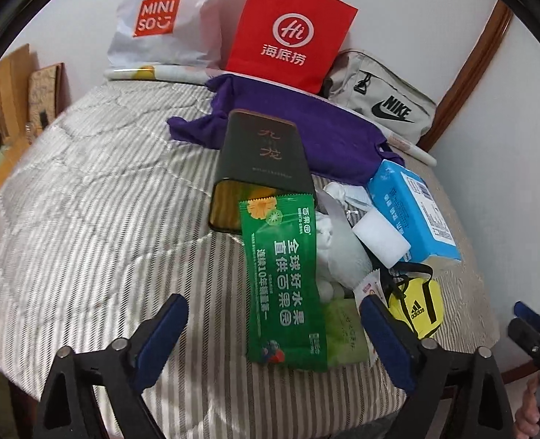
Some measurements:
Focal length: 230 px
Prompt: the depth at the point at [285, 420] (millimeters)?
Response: Around 114 mm

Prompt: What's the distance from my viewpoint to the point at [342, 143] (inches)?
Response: Around 15.0 in

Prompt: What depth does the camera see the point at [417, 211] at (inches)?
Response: Around 8.9 in

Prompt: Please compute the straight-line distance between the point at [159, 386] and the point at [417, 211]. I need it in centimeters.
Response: Around 30.1 cm

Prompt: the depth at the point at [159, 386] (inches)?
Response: Around 4.2 in

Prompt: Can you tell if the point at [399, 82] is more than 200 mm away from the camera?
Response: Yes

